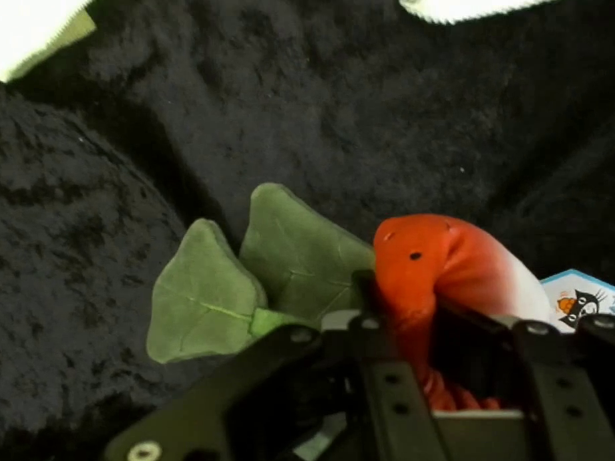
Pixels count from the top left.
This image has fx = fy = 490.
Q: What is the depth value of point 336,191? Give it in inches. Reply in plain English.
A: Point 336,191 is at a depth of 9.8 in.
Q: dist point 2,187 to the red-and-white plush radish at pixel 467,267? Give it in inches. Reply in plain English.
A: The distance of point 2,187 from the red-and-white plush radish at pixel 467,267 is about 10.6 in.
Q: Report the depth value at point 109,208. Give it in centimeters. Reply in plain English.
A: From where the picture was taken, point 109,208 is about 27.5 cm away.
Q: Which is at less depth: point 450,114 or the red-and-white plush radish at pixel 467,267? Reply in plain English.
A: For point 450,114 versus the red-and-white plush radish at pixel 467,267, closer to the camera is the red-and-white plush radish at pixel 467,267.
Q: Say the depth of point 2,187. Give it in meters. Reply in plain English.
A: Looking through the camera, point 2,187 is about 0.287 m away.
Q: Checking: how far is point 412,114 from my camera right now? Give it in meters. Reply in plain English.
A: In this image, the depth of point 412,114 is roughly 0.237 m.
